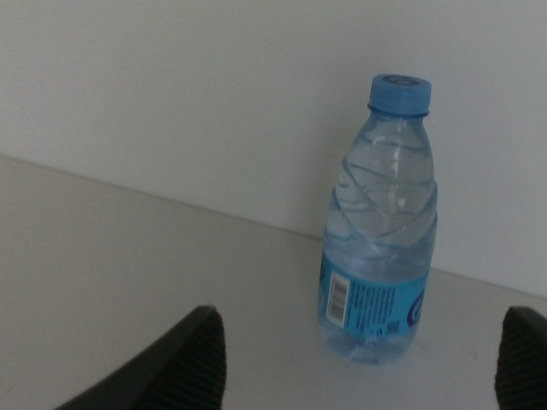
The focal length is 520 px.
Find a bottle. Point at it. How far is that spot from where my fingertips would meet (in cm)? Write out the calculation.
Where the fingertips would meet: pixel (361, 345), depth ~ 11.9 cm
Bottle: pixel (379, 225), depth ~ 29.2 cm
Ahead = object depth - fingertip depth = 29.2 - 11.9 = 17.3 cm
Right of the fingertips ~ 2.1 cm
Down from the fingertips ~ -2.0 cm
Straight-line distance = sqrt(ahead**2 + right**2 + down**2) = sqrt(17.3**2 + 2.1**2 + (-2.0)**2) = 17.5 cm
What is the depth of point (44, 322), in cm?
33.2
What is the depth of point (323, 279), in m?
0.323
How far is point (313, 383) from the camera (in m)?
0.311
